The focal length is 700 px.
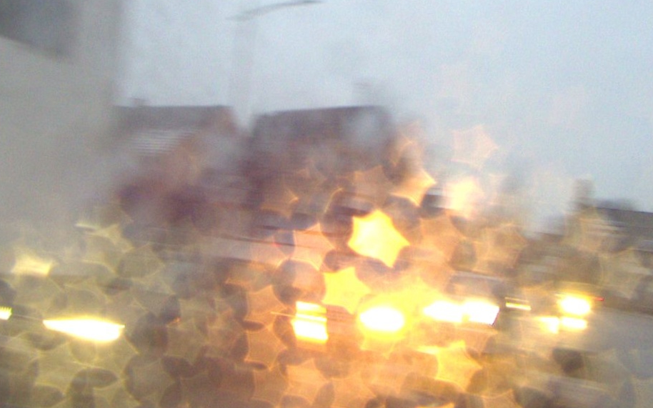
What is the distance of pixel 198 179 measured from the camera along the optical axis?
38866 mm

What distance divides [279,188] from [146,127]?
1295 cm

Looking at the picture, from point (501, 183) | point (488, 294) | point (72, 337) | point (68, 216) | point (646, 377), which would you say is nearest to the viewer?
point (72, 337)

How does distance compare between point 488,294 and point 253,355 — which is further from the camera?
point 488,294

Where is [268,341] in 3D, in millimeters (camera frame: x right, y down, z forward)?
(-672, 1528, 8028)

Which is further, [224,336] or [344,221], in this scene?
[344,221]

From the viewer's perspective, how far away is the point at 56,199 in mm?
15318

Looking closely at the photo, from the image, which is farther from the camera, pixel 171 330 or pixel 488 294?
pixel 488 294

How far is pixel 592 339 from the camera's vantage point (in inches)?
522

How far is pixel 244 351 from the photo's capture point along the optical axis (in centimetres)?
765

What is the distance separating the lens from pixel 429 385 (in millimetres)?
5301

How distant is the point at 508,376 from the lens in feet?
19.0

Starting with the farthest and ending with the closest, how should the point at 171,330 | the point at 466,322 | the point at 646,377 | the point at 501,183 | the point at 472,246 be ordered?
the point at 472,246
the point at 501,183
the point at 466,322
the point at 646,377
the point at 171,330

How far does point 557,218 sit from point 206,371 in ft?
29.0

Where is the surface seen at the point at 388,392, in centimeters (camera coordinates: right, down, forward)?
(57, 167, 638)

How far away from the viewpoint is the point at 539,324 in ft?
44.5

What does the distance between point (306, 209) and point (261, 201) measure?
3.38 meters

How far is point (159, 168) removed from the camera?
39.0 m

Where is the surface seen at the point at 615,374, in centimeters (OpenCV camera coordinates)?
(595, 339, 1453)

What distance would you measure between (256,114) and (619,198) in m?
52.9

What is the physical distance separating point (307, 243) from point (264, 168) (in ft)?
19.1

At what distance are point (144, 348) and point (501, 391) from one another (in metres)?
3.17

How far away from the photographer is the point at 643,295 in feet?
198
